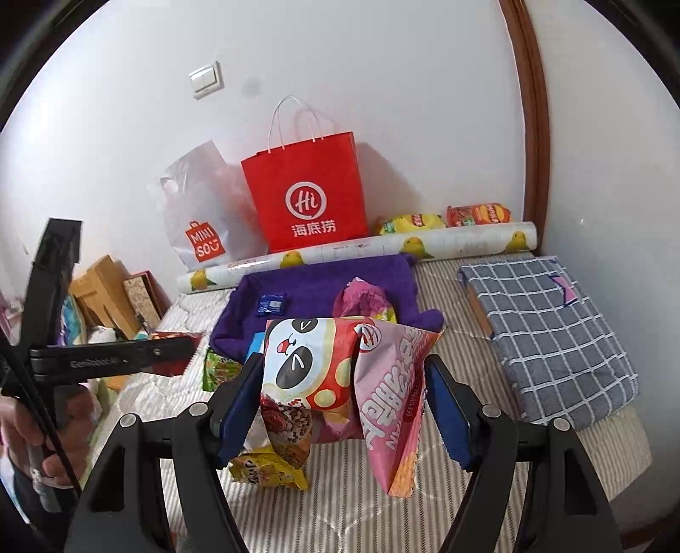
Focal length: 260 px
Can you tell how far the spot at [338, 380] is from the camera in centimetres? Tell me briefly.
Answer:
Estimated at 8.2 cm.
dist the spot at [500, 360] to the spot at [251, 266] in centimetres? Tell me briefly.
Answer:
Around 50.1 cm, point to point.
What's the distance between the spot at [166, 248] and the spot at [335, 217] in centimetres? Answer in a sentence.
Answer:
I get 60.1 cm.
